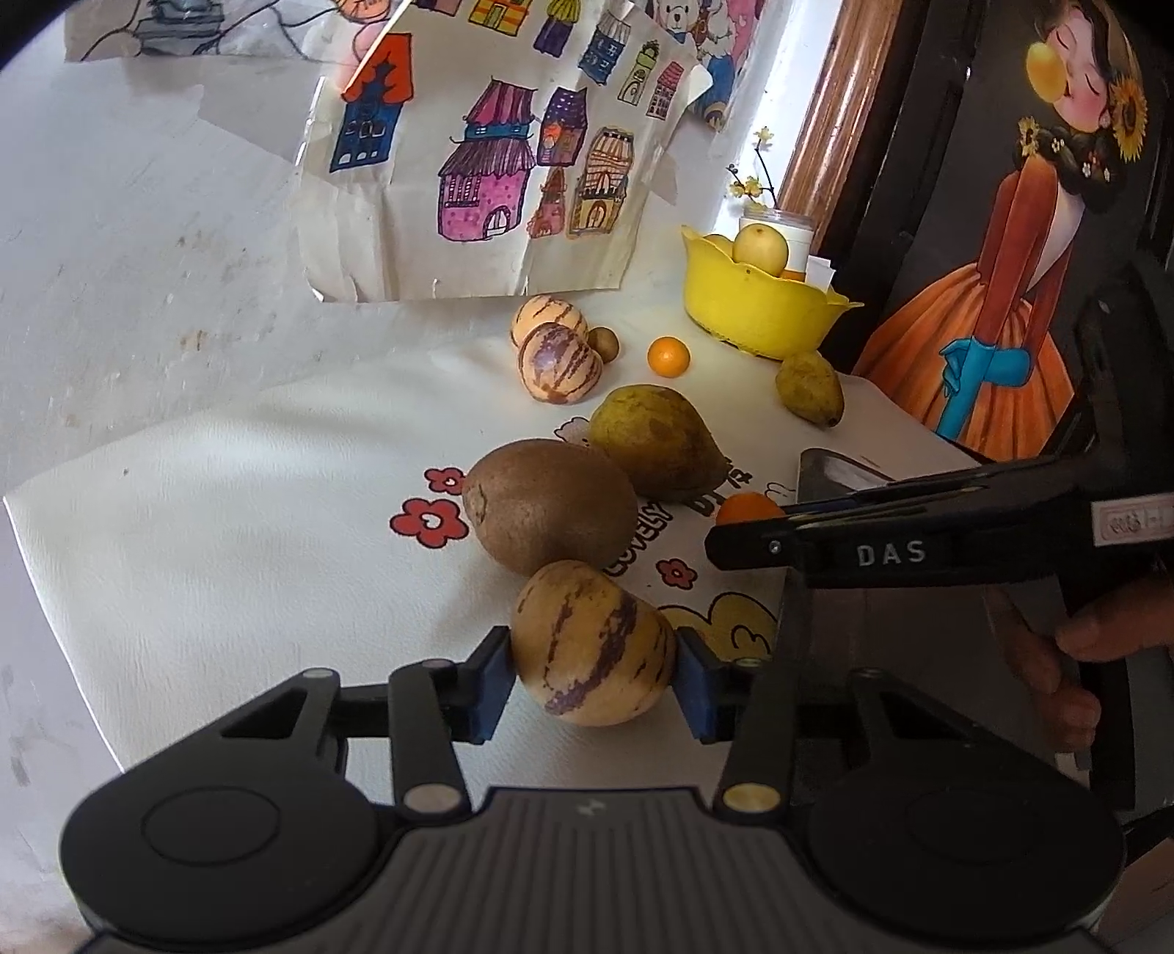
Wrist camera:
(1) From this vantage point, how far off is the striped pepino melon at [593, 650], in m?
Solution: 0.13 m, roughly.
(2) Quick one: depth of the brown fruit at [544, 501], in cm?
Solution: 17 cm, roughly.
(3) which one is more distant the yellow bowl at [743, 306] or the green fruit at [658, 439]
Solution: Probably the yellow bowl.
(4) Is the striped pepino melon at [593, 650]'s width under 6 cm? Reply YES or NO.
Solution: YES
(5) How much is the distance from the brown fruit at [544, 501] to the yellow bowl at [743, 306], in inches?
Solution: 16 in
